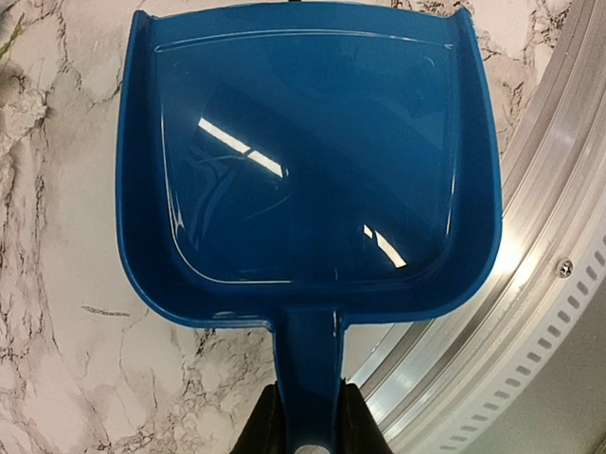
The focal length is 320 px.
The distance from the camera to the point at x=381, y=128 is 3.9 in.
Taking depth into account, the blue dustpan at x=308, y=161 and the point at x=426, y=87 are 1.9 in apart.
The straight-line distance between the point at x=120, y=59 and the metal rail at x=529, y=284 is 8.6 in.
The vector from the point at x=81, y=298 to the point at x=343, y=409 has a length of 5.2 in.
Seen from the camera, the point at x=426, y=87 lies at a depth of 3.8 in.
